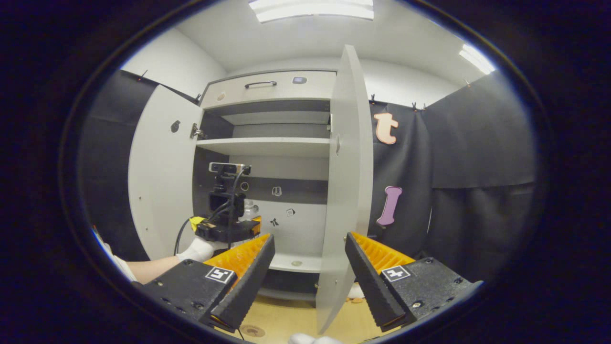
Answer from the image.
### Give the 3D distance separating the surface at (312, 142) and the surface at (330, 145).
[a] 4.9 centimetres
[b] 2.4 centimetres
[a]

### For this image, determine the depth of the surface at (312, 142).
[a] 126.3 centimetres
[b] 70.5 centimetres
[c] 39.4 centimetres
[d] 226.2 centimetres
[c]

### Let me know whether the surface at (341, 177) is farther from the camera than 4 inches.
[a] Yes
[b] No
[a]

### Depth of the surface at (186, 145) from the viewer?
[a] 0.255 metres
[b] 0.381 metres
[b]

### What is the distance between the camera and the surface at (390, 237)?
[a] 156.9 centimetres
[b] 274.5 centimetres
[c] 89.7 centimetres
[c]

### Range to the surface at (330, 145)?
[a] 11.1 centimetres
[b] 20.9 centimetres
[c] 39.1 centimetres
[c]

